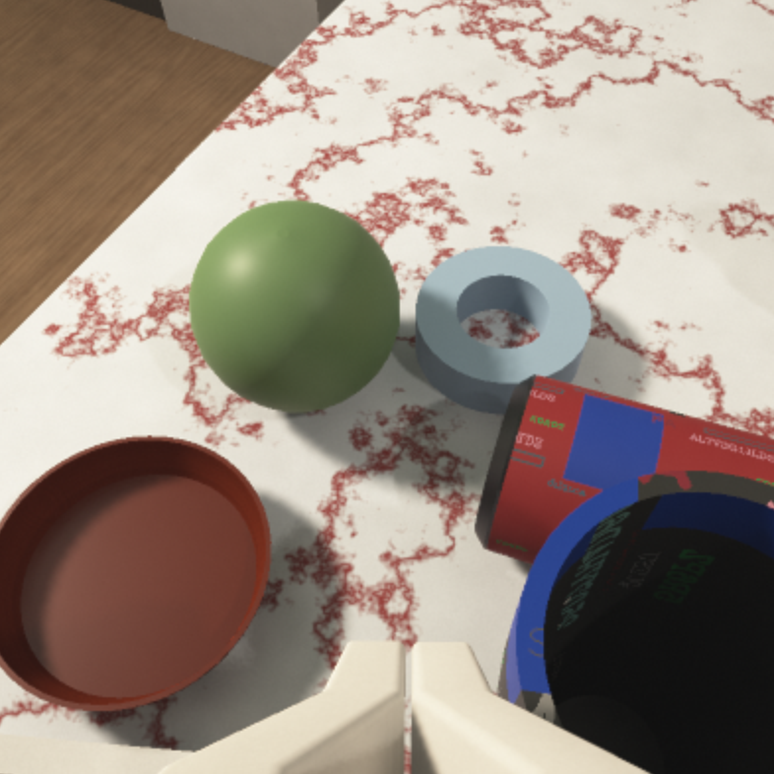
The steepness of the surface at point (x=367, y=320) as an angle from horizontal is 63°.
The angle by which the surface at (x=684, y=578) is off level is 87°.
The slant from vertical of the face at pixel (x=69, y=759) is 90°.
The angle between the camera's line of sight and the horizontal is 56°.
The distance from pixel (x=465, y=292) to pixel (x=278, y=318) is 8 centimeters.
